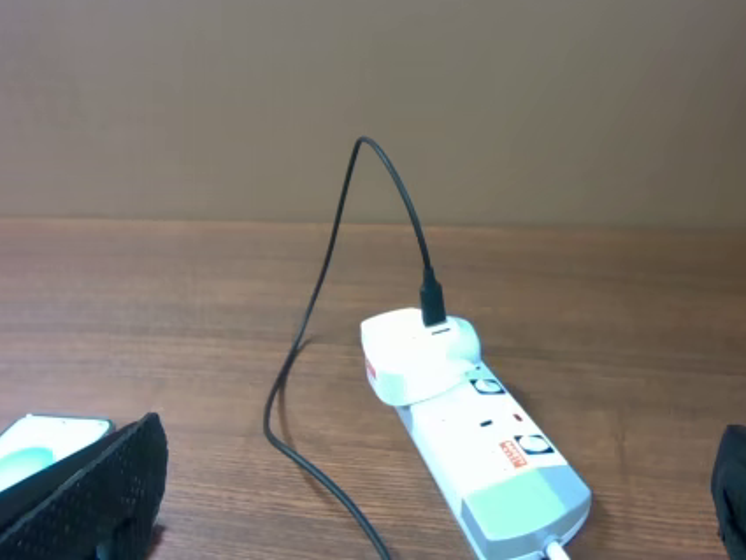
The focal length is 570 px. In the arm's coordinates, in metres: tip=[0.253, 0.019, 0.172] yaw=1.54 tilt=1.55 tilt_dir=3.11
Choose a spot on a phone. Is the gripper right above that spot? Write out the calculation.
Phone: at (43, 437)
Spot straight below the gripper: below the image
Offset right in the image ≈ -0.250 m
Offset up in the image ≈ 0.188 m
Image right, in the arm's axes = (cos(yaw), sin(yaw)) = (cos(1.54), sin(1.54)) = (0.031, 1.000)
Image up, in the arm's axes = (-sin(yaw), cos(yaw)) = (-1.000, 0.031)
Move = offset right × image right + offset up × image up = -0.250 × (0.031, 1.000) + 0.188 × (-1.000, 0.031) = (-0.196, -0.244) m
Goal = tip + move = (0.253, 0.019) + (-0.196, -0.244) = (0.057, -0.225) m
Length of the move = √((-0.196)² + (-0.244)²) = 0.313 m
Lined up (within 0.02 m)? 0.313 ≥ 0.02, so no
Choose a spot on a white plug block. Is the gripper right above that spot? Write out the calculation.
White plug block: at (420, 357)
Spot straight below the gripper: below the image
Offset right in the image ≈ -0.016 m
Offset up in the image ≈ 0.204 m
Image right, in the arm's axes = (cos(yaw), sin(yaw)) = (cos(1.54), sin(1.54)) = (0.031, 1.000)
Image up, in the arm's axes = (-sin(yaw), cos(yaw)) = (-1.000, 0.031)
Move = offset right × image right + offset up × image up = -0.016 × (0.031, 1.000) + 0.204 × (-1.000, 0.031) = (-0.204, -0.010) m
Goal = tip + move = (0.253, 0.019) + (-0.204, -0.010) = (0.049, 0.009) m
Length of the move = √((-0.204)² + (-0.010)²) = 0.204 m
Lined up (within 0.02 m)? 0.204 ≥ 0.02, so no
